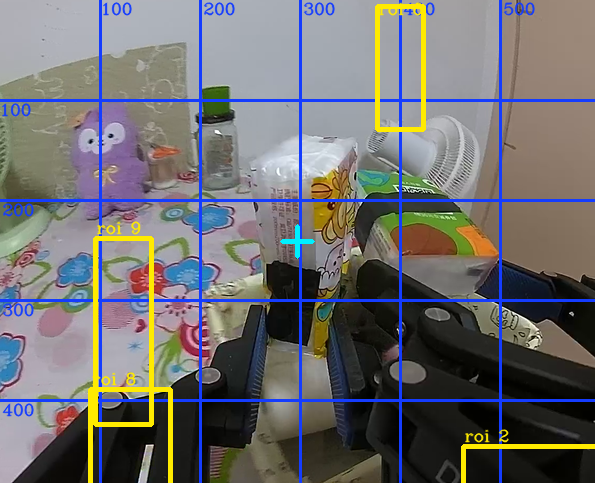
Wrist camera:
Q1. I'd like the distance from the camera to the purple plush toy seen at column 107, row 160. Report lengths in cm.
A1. 47.6

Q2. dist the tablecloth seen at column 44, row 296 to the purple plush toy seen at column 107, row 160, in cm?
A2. 26.2

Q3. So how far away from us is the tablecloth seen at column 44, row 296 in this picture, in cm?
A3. 32.5

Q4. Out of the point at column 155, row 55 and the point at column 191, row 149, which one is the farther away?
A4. point at column 191, row 149

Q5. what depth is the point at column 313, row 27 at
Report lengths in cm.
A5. 62.1

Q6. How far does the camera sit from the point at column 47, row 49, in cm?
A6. 39.5

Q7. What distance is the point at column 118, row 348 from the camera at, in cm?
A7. 27.7

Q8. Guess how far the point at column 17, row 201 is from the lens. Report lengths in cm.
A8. 50.5

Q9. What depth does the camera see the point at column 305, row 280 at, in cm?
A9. 9.7

